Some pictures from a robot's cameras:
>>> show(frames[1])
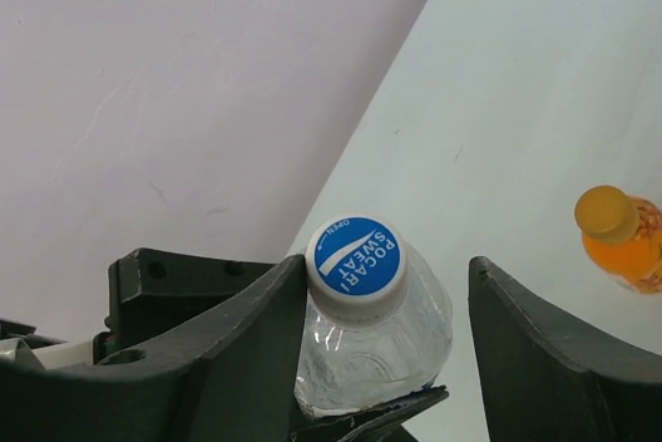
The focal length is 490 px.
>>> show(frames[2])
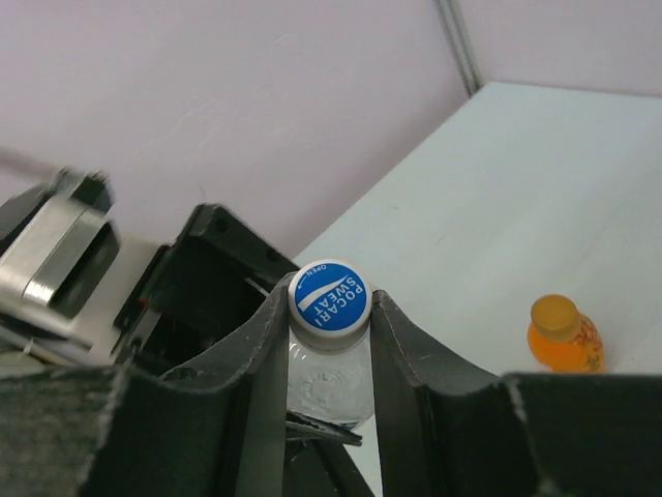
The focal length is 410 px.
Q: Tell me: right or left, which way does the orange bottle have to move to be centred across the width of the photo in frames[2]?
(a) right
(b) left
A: (b) left
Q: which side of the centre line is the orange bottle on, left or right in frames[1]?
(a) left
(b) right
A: (b) right
